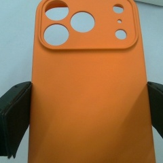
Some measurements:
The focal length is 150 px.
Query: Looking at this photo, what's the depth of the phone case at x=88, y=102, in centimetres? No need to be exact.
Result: 8 centimetres
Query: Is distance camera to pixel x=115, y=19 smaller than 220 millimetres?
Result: Yes
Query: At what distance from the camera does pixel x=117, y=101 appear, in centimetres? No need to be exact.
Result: 8 centimetres
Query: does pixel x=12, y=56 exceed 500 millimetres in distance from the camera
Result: No
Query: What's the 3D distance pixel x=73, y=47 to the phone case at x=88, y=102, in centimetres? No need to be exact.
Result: 3 centimetres
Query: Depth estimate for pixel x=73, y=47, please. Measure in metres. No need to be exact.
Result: 0.09 metres
